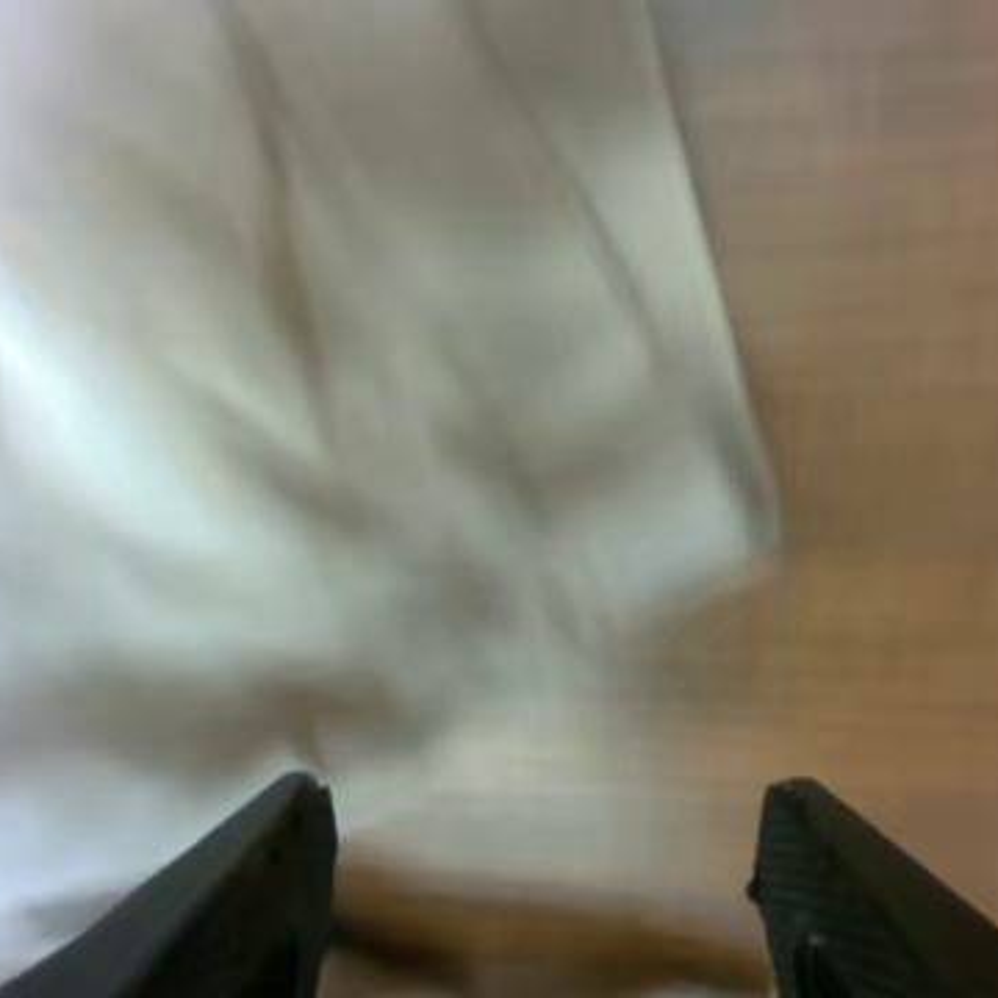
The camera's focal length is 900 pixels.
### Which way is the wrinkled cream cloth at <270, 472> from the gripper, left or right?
Left

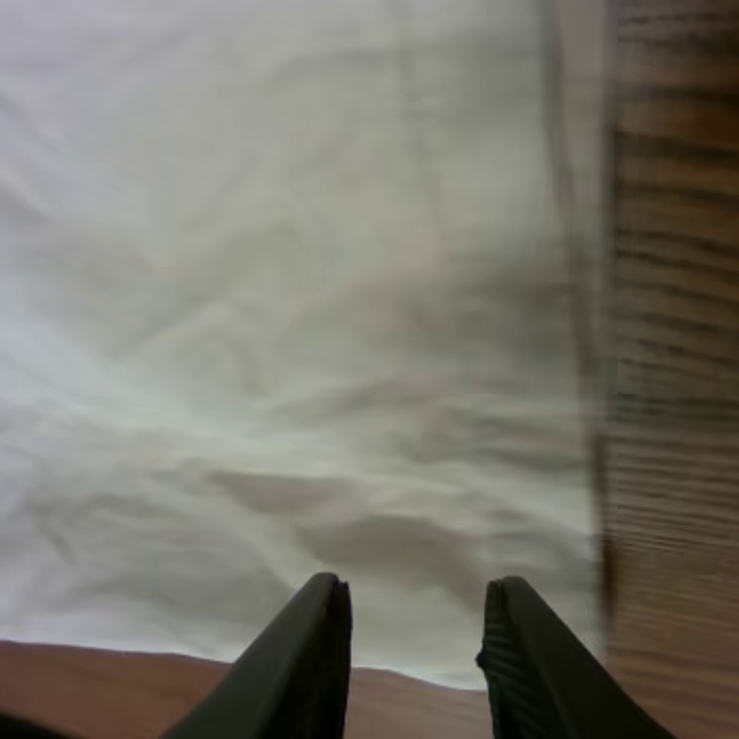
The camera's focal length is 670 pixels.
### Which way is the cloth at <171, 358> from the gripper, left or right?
Left

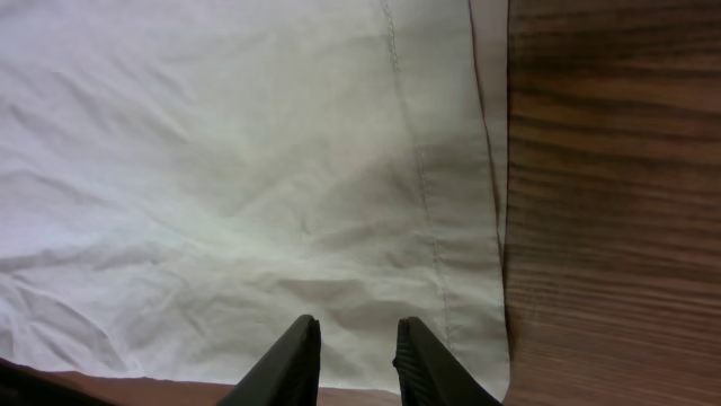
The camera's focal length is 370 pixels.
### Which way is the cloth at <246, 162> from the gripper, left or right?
Left

